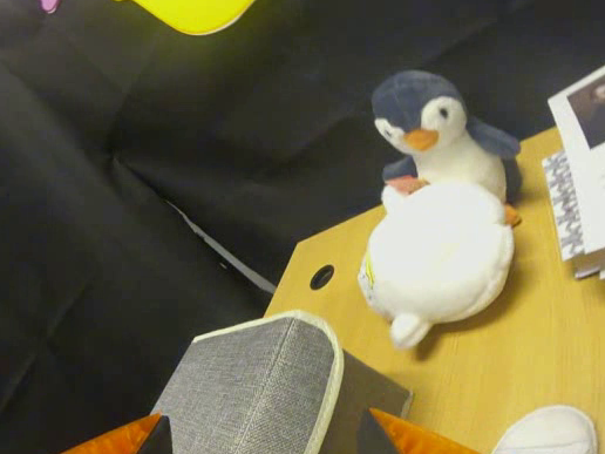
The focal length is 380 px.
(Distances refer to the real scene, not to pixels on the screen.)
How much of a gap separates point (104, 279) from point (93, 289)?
0.140ft

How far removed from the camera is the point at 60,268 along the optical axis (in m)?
0.829

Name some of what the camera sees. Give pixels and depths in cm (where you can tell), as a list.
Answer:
- grey storage box [255,453]: 20.3 cm
- white shoe [546,439]

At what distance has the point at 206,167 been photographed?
2.937 feet

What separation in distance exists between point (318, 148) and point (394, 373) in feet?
1.647

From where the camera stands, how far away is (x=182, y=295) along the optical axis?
0.989 m

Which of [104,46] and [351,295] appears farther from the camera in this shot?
[104,46]

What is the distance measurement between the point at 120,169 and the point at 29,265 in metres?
0.402

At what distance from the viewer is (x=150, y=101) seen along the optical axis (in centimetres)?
79.9

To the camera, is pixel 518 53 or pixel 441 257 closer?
pixel 441 257

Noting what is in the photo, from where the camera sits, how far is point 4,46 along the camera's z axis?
811 millimetres

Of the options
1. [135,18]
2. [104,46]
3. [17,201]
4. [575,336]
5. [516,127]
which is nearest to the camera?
[575,336]

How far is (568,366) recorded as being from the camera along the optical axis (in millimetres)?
239

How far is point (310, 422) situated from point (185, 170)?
2.722ft

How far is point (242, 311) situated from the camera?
3.518 feet

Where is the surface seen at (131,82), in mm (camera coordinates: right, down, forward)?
(-380, -395, 772)

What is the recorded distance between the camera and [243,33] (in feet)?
1.953

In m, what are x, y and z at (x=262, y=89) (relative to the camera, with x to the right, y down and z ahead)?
(-0.070, -0.297, 0.679)
